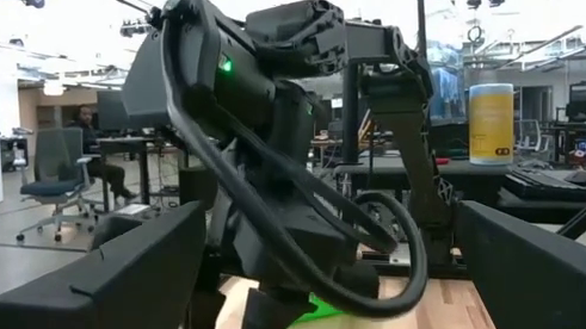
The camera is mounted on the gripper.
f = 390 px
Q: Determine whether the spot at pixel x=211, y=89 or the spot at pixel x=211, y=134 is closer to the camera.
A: The spot at pixel x=211, y=89 is nearer.
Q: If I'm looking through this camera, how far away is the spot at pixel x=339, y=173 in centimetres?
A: 112.1 centimeters.
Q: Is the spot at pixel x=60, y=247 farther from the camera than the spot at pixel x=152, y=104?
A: Yes.
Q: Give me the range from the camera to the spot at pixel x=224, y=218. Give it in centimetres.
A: The spot at pixel x=224, y=218 sits about 23.2 centimeters away.
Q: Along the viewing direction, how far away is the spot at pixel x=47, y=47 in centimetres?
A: I'd estimate 508.8 centimeters.
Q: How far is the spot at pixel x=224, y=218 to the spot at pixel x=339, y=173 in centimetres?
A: It comes to 90.6 centimeters.
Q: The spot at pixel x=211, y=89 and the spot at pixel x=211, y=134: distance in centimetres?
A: Estimated: 4.3 centimeters.
